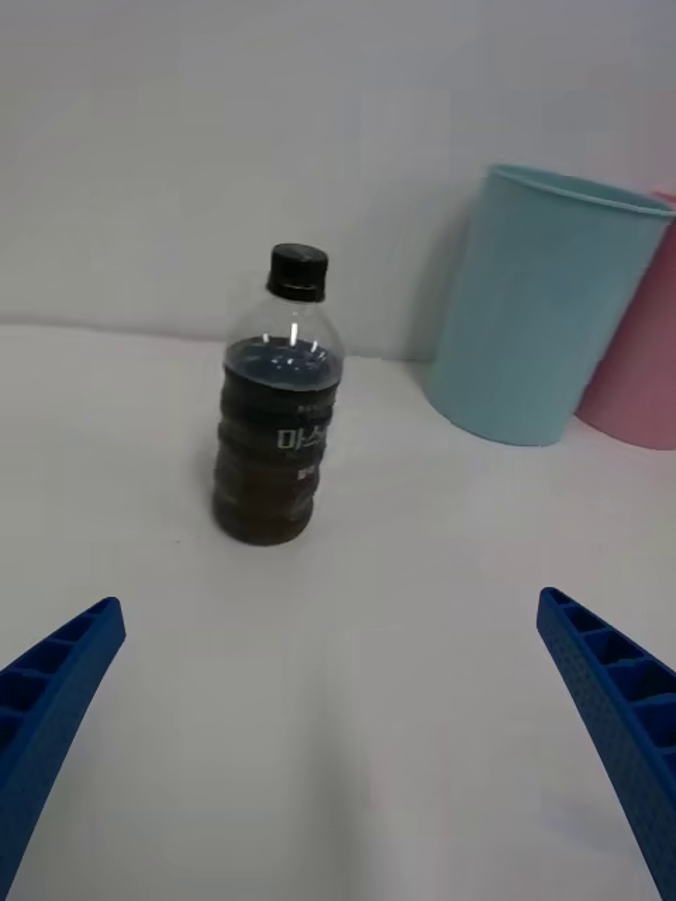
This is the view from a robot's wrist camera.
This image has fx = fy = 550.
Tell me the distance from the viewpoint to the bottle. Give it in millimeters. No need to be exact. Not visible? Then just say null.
about 305 mm

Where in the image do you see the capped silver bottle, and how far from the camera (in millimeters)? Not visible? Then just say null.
null

